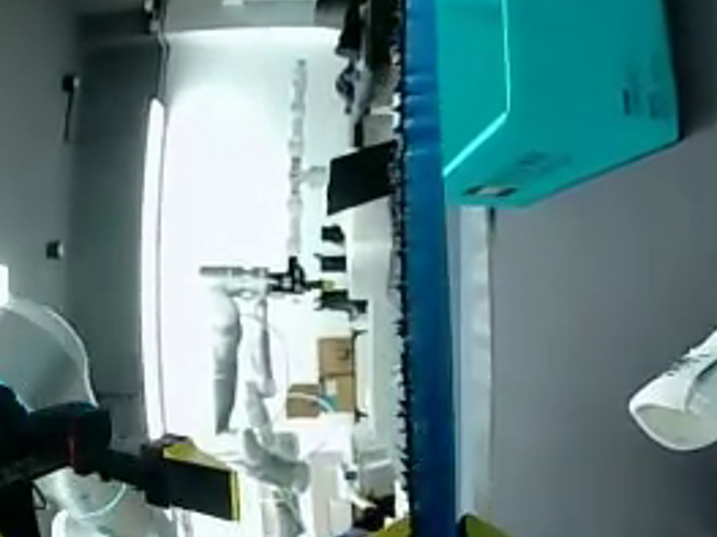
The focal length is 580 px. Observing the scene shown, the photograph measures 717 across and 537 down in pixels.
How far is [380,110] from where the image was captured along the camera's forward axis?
157.44 inches

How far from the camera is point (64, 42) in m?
4.201

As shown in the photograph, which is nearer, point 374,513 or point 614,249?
point 614,249

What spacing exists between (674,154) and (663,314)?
0.412 ft

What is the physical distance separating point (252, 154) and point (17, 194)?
193.6 centimetres

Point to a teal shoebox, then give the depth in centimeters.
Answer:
[549,17], 36.1 centimeters

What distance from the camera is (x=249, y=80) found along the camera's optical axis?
15.198 feet

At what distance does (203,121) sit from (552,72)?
15.112ft

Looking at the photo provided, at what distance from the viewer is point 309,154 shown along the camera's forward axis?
14.804 ft

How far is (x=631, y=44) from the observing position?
0.368 m

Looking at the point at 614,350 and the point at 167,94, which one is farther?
the point at 167,94

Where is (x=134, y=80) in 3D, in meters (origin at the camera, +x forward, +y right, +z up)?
(4.650, -2.021, 1.671)

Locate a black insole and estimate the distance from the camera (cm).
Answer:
(429, 293), 7.2 cm

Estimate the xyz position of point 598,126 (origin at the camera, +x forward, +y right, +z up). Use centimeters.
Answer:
(37.0, 16.6, 10.3)

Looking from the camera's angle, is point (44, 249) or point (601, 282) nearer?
point (601, 282)

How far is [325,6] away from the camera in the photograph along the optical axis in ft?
13.843

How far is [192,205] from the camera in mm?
4559

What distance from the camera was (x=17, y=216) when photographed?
3800 mm

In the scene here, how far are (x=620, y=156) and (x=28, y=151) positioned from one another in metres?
4.525
